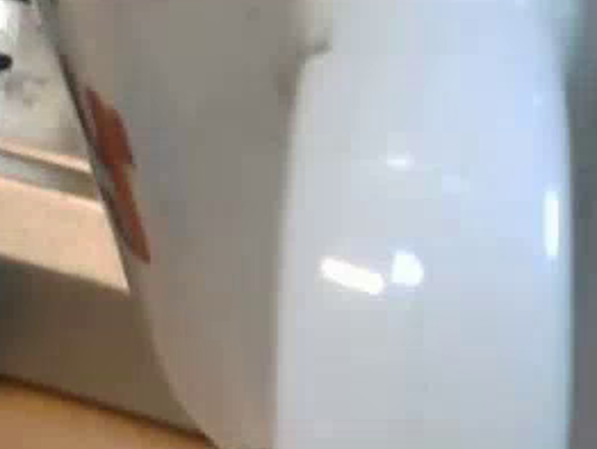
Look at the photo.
### Pick the farther one: point [17, 242] or point [17, 415].
A. point [17, 242] B. point [17, 415]
B.

### i need the depth for point [231, 249]
A. 12.1 centimetres B. 5.8 centimetres
A.

### Could you work out the distance between point [340, 156] and point [140, 231]?
A. 8.9 centimetres B. 5.7 centimetres
B.

### Which is closest to the camera between point [140, 231] and point [37, 210]?
A. point [140, 231] B. point [37, 210]
A.

### please estimate depth for point [226, 67]
A. 10.2 centimetres B. 5.1 centimetres
A.

### distance camera point [340, 156]
A. 15.7 centimetres B. 7.7 centimetres
B.

